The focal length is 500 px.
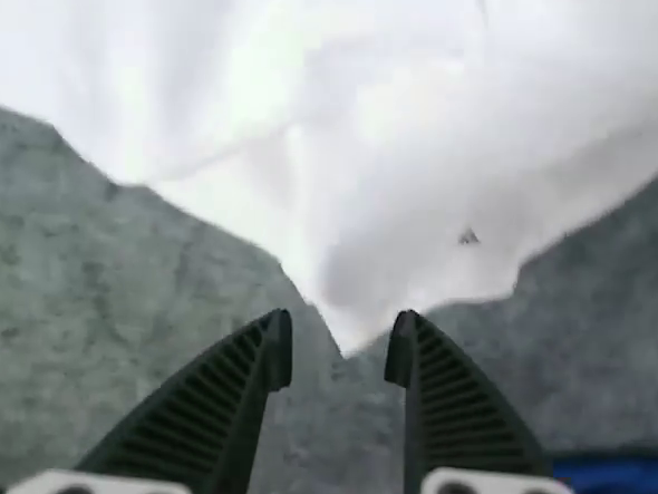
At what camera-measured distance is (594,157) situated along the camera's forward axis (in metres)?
0.153

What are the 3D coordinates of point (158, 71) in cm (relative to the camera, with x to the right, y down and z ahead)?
(-5.0, -5.1, 14.8)

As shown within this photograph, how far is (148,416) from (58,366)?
0.128 metres

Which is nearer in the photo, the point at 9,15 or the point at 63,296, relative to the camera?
the point at 9,15

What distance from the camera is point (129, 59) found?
0.480ft

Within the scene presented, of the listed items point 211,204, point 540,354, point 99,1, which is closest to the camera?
point 99,1

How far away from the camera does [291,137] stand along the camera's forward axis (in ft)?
0.505

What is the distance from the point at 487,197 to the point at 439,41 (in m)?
0.050

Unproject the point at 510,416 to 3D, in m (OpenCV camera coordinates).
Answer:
(0.033, 0.031, 0.091)

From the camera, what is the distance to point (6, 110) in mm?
154

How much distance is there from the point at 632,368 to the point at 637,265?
0.044 meters

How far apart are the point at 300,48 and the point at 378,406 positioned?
135 mm

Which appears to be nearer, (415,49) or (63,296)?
(415,49)

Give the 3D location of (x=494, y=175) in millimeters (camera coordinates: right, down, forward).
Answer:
(52, -22, 157)

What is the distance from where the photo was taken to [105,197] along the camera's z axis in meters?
0.165

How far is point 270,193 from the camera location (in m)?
0.162

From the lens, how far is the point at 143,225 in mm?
169

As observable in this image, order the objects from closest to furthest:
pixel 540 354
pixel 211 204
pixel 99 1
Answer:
pixel 99 1 < pixel 211 204 < pixel 540 354

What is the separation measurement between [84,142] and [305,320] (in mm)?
93

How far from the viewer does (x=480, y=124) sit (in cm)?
15.0

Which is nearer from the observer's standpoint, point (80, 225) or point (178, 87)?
point (178, 87)

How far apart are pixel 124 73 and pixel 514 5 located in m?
0.112

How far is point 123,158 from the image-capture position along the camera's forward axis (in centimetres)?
15.9
